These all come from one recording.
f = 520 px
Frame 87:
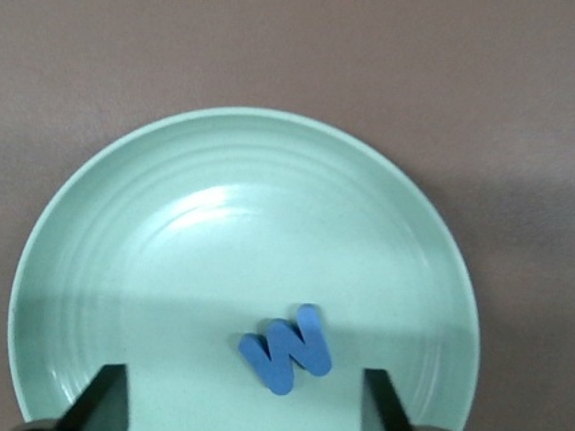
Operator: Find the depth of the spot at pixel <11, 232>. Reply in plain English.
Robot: About 245 mm from the camera.
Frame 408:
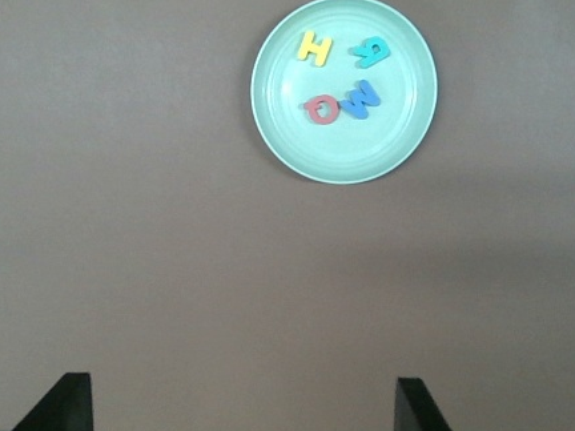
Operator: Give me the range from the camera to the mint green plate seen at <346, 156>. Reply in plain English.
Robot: It's roughly 585 mm from the lens.
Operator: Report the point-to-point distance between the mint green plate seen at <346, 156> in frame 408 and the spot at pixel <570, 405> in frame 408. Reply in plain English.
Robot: roughly 420 mm
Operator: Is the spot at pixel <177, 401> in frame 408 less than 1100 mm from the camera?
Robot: Yep.
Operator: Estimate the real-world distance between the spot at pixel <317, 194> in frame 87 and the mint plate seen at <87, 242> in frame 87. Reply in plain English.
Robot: About 106 mm, straight-line.
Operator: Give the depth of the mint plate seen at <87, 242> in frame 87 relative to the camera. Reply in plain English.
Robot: Roughly 231 mm from the viewpoint.
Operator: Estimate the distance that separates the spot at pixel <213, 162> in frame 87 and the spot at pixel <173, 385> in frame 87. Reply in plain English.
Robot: Looks like 106 mm.
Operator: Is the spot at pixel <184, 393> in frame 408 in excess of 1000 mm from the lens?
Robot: Nope.
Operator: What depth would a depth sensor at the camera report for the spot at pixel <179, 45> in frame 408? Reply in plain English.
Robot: Close to 572 mm.
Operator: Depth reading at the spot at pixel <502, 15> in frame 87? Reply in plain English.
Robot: Looks like 230 mm.
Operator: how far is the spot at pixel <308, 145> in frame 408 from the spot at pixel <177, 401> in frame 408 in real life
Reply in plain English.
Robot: I'd say 359 mm.
